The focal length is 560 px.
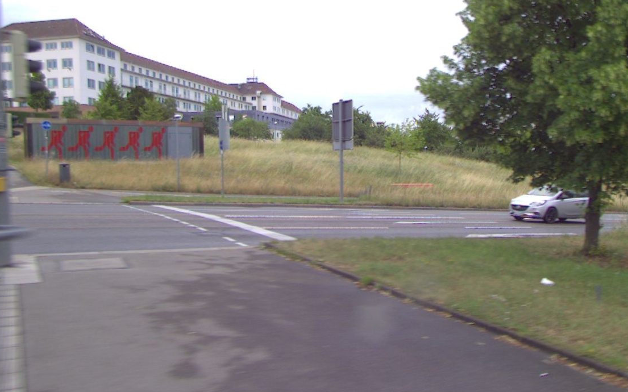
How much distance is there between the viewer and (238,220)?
1436cm

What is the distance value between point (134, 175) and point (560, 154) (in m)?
23.5

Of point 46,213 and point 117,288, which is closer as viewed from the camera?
point 117,288

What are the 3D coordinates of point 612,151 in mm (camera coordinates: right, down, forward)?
(4683, -664, 8678)

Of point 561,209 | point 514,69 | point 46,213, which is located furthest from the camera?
point 561,209

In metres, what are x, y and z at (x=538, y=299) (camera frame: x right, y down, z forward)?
(2.52, 1.11, 6.21)

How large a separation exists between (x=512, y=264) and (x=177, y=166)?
2878cm

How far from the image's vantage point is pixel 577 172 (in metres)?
9.22

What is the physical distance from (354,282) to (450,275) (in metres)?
1.27

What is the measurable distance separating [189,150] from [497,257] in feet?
98.8

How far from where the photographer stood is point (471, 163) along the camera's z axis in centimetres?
5632

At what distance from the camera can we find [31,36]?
294 inches

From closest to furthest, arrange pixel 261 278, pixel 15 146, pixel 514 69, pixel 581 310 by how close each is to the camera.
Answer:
pixel 581 310
pixel 261 278
pixel 514 69
pixel 15 146

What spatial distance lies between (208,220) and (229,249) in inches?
177

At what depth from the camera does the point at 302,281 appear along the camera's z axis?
703 cm

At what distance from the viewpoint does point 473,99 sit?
9.82 meters

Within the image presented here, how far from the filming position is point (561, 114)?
8426 millimetres

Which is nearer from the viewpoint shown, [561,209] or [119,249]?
[119,249]

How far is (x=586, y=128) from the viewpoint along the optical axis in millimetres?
8454

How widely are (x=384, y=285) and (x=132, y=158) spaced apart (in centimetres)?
3047

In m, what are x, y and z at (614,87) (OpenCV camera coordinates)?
(4.17, -1.45, 7.67)

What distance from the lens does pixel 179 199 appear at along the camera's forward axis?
74.7 ft

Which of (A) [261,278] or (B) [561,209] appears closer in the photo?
(A) [261,278]
